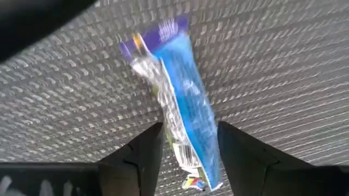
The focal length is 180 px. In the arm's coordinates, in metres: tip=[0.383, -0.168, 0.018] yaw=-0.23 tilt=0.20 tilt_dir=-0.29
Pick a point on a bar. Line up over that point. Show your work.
Bar: pixel (182, 109)
Spot straight below the gripper: (188, 124)
Error right in the picture ≈ -0.003 m
Error up in the picture ≈ 0.010 m
Picture right, in the arm's axes = (cos(yaw), sin(yaw)) = (cos(-0.23), sin(-0.23)) = (0.974, -0.228)
Picture up, in the arm's axes = (-sin(yaw), cos(yaw)) = (0.228, 0.974)
Move = error right × picture right + error up × picture up = -0.003 × (0.974, -0.228) + 0.010 × (0.228, 0.974) = (-0.001, 0.010) m
Target = tip + move = (0.383, -0.168) + (-0.001, 0.010) = (0.382, -0.158) m
Distance to move = √((-0.001)² + 0.010²) = 0.010 m
Lined up before moving (within 0.02 m)? 0.010 < 0.02, so yes
